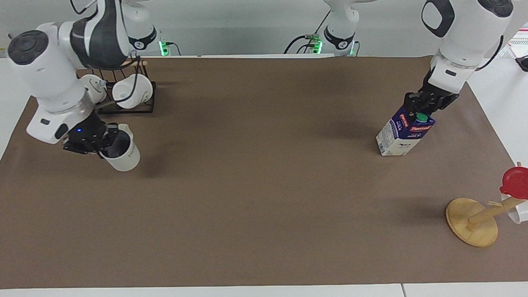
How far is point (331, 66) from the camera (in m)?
1.224
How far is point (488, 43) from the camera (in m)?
0.633
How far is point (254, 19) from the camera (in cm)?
185.5
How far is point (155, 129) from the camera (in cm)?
104.7
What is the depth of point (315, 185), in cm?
94.2
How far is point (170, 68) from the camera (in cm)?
121.0
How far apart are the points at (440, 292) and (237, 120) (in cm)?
71.7
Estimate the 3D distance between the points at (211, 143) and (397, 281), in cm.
62.6
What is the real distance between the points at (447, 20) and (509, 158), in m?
0.633
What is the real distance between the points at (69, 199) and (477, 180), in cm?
120.1
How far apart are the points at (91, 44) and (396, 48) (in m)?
1.986
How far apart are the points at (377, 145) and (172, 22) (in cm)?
134.2
